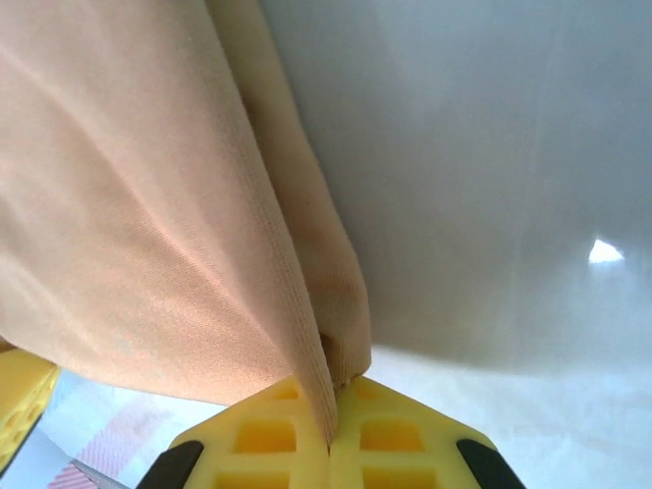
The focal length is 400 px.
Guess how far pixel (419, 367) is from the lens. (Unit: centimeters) 10cm
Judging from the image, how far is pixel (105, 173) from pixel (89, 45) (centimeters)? 3cm
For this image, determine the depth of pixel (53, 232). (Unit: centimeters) 12cm
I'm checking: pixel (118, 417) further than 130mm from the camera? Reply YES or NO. YES
